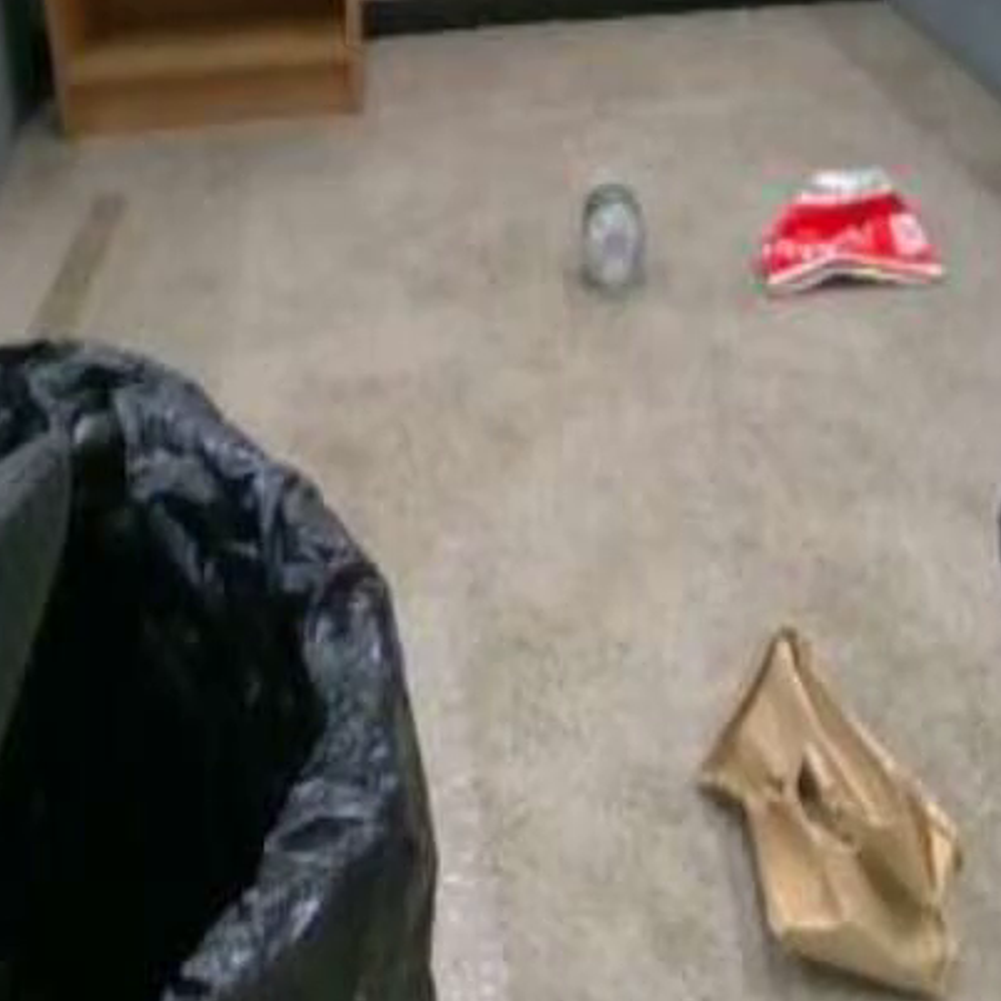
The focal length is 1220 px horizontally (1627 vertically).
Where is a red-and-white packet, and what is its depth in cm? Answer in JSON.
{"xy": [845, 225], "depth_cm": 116.5}
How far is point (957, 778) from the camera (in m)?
0.684
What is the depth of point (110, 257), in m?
1.299
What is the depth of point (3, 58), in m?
1.571
